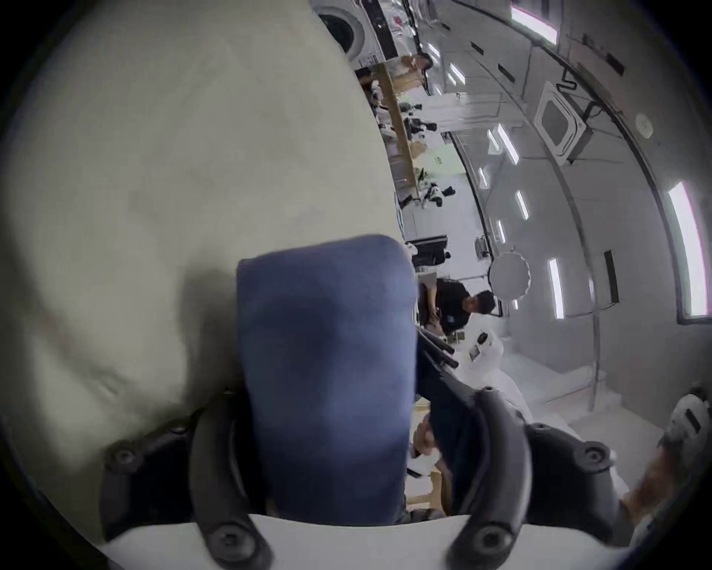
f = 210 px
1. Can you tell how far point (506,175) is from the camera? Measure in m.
about 4.446 metres
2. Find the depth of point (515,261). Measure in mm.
about 2944 millimetres
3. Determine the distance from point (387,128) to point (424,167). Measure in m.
about 1.383 metres
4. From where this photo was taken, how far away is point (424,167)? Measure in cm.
about 436.5 centimetres
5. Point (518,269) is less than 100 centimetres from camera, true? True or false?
false
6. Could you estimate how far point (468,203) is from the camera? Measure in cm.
about 487.9 centimetres
